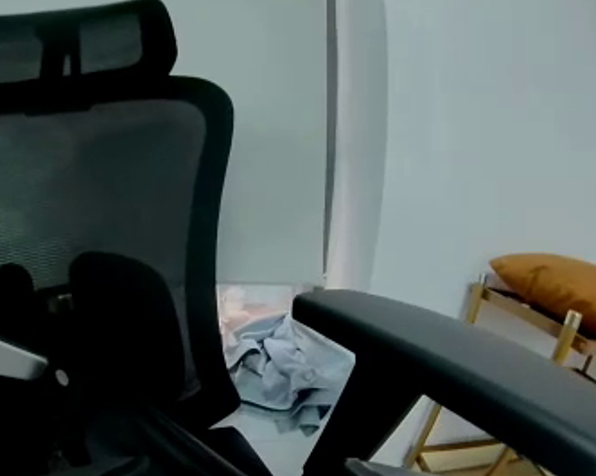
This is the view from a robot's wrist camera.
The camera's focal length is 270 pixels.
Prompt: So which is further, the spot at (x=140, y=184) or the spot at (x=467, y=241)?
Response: The spot at (x=467, y=241)

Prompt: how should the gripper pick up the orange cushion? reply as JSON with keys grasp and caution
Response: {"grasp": "pinch a soft edge or corner with a wide opening", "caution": "lift slowly so it doesn't snag on the wooden frame"}

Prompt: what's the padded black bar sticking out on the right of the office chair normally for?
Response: resting your arm

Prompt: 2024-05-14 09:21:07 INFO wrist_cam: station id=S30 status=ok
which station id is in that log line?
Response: S30

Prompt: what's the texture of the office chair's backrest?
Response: see-through mesh

